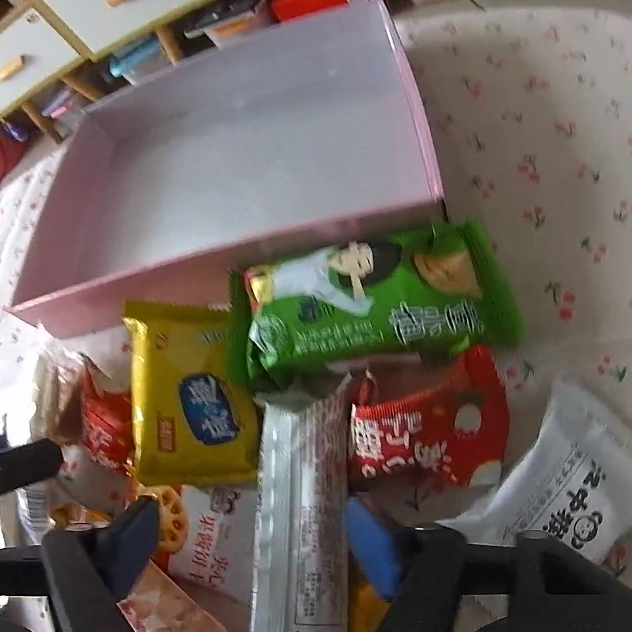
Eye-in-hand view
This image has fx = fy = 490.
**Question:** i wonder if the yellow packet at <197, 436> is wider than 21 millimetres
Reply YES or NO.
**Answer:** YES

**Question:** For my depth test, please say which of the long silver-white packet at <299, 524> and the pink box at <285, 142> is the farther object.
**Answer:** the pink box

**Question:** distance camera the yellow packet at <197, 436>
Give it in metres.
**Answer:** about 0.200 metres

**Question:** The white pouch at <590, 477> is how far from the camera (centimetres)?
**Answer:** about 14.1 centimetres

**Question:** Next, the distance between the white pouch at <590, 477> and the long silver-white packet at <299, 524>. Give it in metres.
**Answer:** about 0.108 metres

